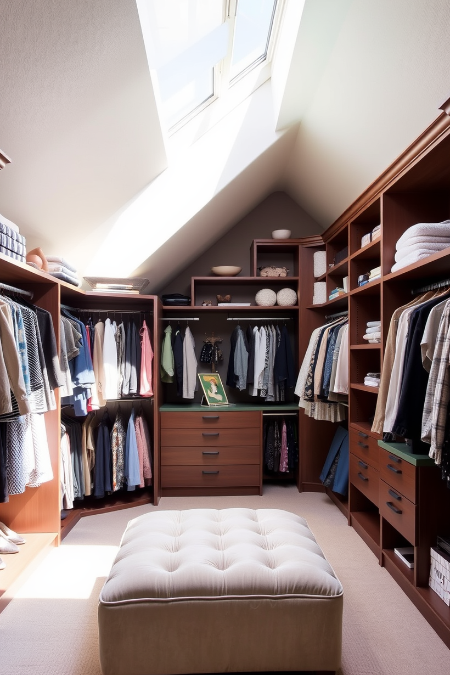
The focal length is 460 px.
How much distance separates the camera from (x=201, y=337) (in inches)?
184

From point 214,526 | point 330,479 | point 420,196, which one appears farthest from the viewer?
point 330,479

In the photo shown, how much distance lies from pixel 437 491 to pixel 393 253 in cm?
134

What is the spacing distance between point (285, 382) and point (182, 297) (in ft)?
4.11

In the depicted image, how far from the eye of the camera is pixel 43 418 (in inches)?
113

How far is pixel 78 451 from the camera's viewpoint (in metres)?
3.50

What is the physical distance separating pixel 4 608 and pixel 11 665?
0.46 metres

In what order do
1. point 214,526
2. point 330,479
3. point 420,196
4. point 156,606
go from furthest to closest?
point 330,479 → point 420,196 → point 214,526 → point 156,606

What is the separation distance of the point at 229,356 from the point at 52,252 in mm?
2026

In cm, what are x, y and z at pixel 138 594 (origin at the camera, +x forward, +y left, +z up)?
(167, 31, -93)

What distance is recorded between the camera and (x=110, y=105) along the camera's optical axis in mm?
2279

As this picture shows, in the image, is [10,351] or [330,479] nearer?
[10,351]

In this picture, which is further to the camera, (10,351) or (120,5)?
(10,351)

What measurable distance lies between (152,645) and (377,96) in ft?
9.01

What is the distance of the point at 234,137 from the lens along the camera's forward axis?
3355 mm

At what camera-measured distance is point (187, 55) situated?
2729mm

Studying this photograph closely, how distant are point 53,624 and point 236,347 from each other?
270 cm

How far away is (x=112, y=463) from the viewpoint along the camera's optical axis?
144 inches

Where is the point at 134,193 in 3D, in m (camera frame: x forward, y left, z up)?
(3.16, 0.63, 1.01)

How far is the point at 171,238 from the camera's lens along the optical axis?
356cm

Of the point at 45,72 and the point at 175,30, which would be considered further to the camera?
the point at 175,30

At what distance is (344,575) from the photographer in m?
2.63

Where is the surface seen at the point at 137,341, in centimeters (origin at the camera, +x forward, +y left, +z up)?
(380, 73, -3)
